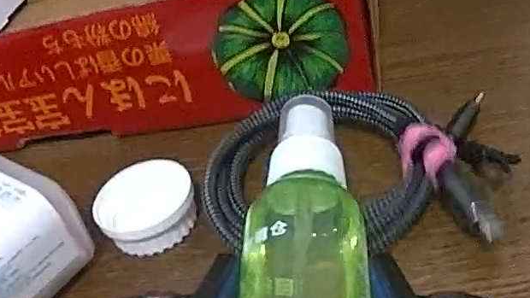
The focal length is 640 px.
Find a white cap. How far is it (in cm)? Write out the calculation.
Position in the image: (143, 209)
Edges: (104, 233), (191, 182)
Size in the image = sqrt((191 - 104)^2 + (233 - 182)^2) = 101 px
Real size ≈ 4.0 cm
Depth = focal length * real size / size in the image = 640 * 4.0 / 101 = 25.3 cm
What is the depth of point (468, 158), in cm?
23.8
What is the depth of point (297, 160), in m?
0.163
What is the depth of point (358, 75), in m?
0.279
